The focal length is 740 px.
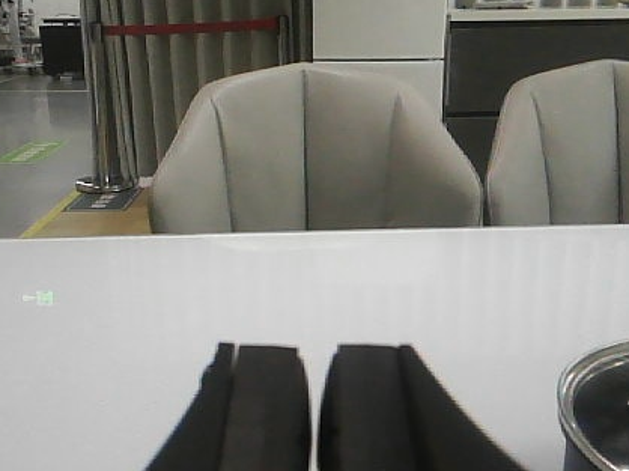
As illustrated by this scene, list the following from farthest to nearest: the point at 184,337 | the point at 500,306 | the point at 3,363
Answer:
the point at 500,306, the point at 184,337, the point at 3,363

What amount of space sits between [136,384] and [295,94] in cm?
70.6

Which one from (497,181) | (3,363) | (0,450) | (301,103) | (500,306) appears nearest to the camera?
(0,450)

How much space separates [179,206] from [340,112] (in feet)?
0.99

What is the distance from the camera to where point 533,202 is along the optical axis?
44.32 inches

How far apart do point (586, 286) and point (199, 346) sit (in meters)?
0.38

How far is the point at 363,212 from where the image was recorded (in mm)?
1149

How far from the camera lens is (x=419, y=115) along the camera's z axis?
112.8cm

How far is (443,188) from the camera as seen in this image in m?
1.08

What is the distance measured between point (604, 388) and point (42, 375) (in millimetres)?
396

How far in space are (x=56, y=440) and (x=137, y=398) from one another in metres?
0.07

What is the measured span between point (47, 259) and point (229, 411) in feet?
2.37

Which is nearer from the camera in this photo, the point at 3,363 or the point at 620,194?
the point at 3,363

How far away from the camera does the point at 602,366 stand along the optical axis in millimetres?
388

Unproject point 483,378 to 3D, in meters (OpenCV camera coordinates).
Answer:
(0.125, 0.106, 0.550)

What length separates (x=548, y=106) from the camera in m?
1.16

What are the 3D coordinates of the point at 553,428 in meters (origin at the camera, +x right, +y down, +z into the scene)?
(0.156, 0.126, 0.489)

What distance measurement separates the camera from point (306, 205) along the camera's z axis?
1.17 m

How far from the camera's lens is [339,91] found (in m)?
1.16

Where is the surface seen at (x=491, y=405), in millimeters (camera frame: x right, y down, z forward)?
(123, 118, 516)

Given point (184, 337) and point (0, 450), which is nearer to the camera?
point (0, 450)

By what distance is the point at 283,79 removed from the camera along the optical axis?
3.800ft

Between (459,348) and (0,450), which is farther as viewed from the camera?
(459,348)
